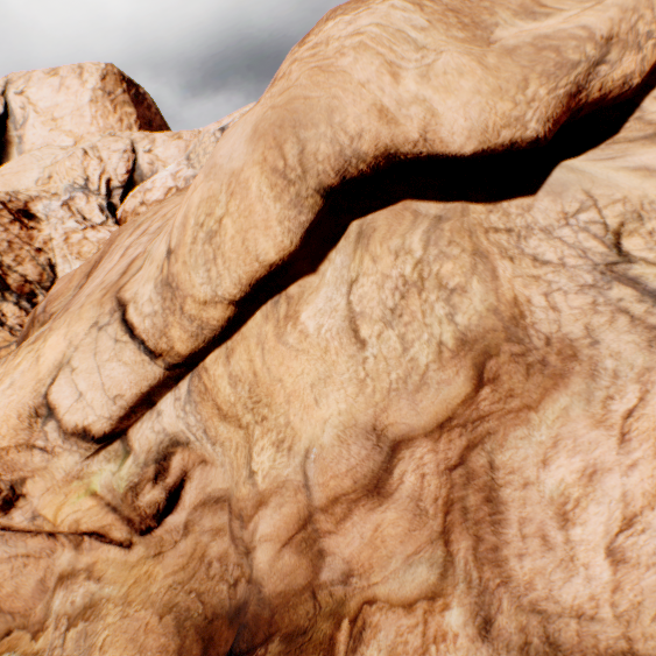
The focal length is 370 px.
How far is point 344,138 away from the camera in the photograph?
578 centimetres

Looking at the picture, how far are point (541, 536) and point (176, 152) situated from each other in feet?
151

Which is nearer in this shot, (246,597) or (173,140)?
(246,597)

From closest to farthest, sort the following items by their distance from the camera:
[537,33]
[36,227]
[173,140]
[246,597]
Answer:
[537,33], [246,597], [36,227], [173,140]

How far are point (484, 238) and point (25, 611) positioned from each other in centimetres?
1257

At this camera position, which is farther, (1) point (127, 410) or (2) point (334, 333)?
(1) point (127, 410)

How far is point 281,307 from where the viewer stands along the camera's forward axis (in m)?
6.65

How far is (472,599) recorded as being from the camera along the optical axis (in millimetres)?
5346

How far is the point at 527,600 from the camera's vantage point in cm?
529

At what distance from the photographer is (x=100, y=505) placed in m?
7.70

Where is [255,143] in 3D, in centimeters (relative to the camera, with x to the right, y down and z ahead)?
(-114, -289, 600)

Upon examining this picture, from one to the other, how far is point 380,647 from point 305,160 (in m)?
7.36

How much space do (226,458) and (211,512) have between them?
1.29 m

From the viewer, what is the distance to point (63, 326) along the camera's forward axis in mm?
7531

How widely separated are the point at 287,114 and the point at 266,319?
3290mm

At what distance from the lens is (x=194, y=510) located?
7.47 meters

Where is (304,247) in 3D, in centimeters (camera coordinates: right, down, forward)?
(-40, -137, 646)

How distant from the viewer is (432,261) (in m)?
5.99

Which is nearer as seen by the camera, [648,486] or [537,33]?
[648,486]

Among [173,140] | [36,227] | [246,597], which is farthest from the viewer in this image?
[173,140]

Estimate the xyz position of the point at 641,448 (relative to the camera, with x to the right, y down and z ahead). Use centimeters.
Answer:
(389, 150, 456)

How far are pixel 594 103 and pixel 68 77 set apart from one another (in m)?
76.4

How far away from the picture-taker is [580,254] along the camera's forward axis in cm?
620
